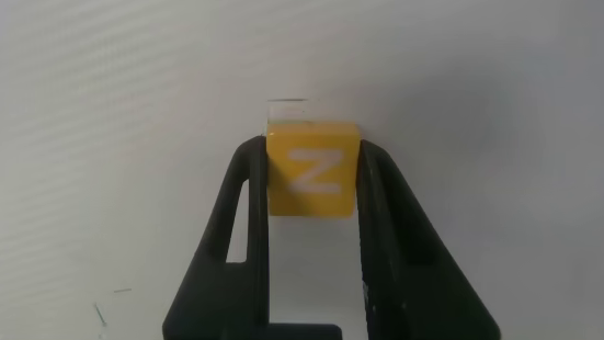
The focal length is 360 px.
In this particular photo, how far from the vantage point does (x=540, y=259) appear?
15.8 centimetres

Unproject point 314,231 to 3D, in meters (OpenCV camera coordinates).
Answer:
(0.005, 0.025, 0.147)

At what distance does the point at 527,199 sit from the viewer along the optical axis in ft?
0.480

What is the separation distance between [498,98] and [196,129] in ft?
0.357

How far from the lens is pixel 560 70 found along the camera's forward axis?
0.418ft

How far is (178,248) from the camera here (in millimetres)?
147

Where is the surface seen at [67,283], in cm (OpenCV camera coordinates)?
(-10.4, 5.0, 15.1)

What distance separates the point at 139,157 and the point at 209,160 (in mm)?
27

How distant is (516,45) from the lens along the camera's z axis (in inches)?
4.85

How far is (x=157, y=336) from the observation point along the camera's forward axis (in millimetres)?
165

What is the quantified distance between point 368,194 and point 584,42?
0.094 m

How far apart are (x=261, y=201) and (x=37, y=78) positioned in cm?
9.3

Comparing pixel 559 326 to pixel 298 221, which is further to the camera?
pixel 559 326

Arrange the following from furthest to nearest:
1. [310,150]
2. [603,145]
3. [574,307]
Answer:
[574,307], [603,145], [310,150]

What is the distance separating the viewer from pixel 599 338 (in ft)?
0.581

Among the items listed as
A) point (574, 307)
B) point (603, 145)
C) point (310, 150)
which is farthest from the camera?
point (574, 307)

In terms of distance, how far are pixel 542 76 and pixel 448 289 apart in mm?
94

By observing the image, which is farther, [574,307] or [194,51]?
[574,307]

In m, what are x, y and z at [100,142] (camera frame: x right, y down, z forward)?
(-0.075, -0.010, 0.128)

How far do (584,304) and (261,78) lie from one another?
17.7 cm

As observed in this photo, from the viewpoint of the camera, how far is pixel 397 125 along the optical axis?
13.2 cm

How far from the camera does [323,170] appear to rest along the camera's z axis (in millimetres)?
118

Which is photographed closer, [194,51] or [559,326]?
[194,51]
